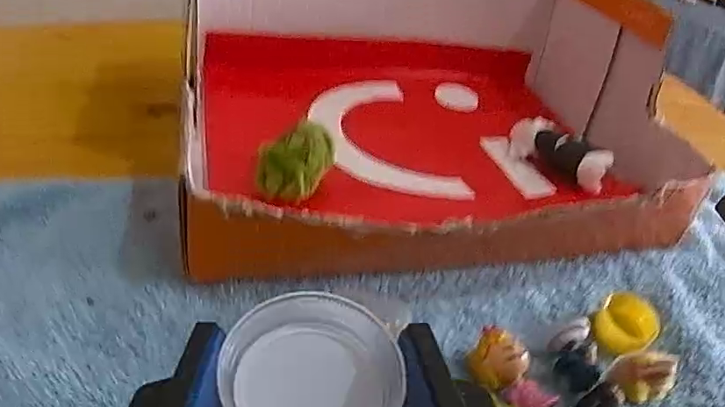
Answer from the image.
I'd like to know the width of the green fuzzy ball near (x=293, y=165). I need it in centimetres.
~4.3 cm
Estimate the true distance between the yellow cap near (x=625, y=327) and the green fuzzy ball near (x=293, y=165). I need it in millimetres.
~172 mm
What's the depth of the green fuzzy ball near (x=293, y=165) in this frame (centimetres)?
~25.6 cm
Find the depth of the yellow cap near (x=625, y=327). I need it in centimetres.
~20.5 cm
